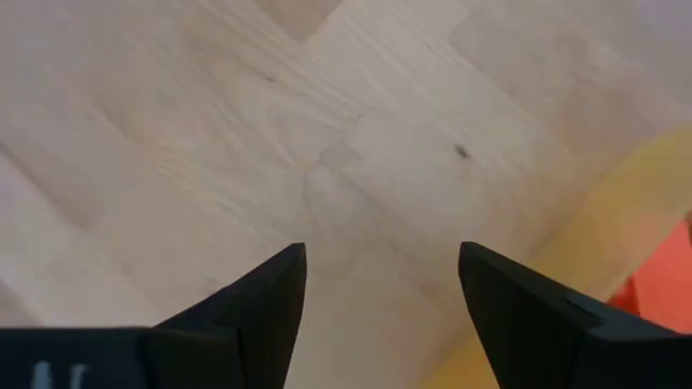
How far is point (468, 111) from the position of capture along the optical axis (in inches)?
6.45

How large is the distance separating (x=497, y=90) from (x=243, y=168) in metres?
0.125

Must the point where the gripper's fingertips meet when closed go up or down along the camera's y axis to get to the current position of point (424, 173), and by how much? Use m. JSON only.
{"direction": "up", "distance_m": 0.029}

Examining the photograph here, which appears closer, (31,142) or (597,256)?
(597,256)

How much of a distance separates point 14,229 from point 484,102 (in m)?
0.238

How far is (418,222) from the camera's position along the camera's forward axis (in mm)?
162

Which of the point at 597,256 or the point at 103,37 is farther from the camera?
the point at 103,37

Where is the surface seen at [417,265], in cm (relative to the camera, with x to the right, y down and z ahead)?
(3.2, 3.1, 16.0)

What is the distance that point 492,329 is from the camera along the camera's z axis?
0.282 feet

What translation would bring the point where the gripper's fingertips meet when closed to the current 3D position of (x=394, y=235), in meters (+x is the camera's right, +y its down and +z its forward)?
(0.011, -0.001, 0.053)

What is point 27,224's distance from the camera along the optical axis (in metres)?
0.174

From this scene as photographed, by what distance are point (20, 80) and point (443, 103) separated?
0.705 feet

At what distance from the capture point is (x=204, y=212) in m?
0.168

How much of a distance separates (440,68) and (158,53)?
14.0cm

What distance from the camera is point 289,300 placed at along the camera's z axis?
3.36 inches

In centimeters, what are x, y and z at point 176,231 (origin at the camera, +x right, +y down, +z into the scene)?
(-8.3, 1.7, 16.9)

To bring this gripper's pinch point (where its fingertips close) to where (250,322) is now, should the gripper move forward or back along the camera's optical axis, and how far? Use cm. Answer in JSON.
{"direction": "back", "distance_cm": 4.6}

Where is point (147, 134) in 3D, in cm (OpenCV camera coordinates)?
(-9.9, -3.1, 17.3)

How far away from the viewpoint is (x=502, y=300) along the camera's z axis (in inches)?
3.18

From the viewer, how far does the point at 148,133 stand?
173 mm

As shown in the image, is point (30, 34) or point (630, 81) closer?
point (630, 81)

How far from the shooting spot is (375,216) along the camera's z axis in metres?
0.163

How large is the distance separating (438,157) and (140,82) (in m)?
0.152

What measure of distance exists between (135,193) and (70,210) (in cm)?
3.4

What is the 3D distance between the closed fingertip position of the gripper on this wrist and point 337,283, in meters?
0.059
